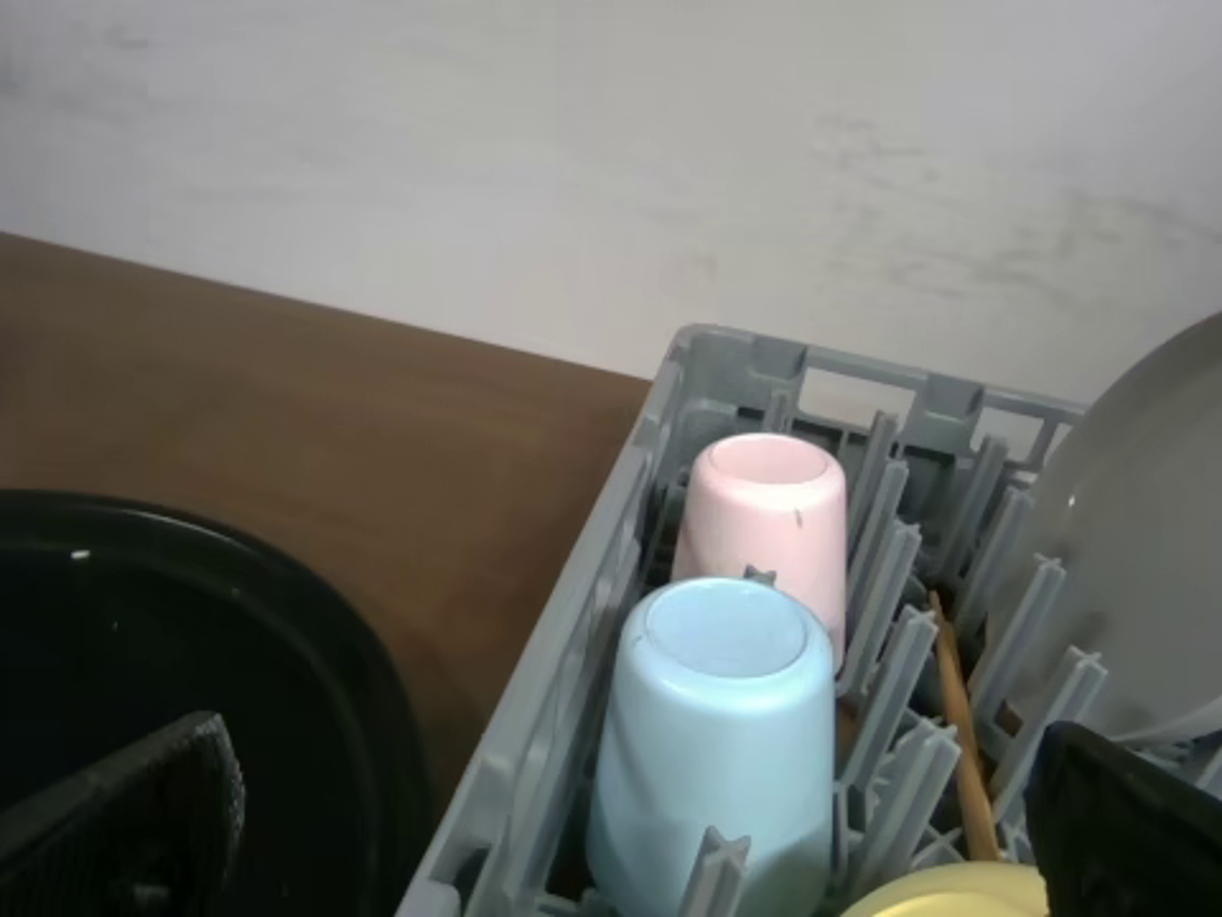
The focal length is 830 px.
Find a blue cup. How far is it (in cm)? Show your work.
Pixel: (711, 739)
Endpoints: (599, 747), (833, 747)
Apparent size = 833 - 599 = 234 px
True size ≈ 6.5 cm
Distance = focal length · true size / apparent size = 830 · 6.5 / 234 = 23.1 cm
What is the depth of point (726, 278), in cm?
60.1
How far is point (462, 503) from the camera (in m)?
0.459
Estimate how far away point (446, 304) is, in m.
0.654
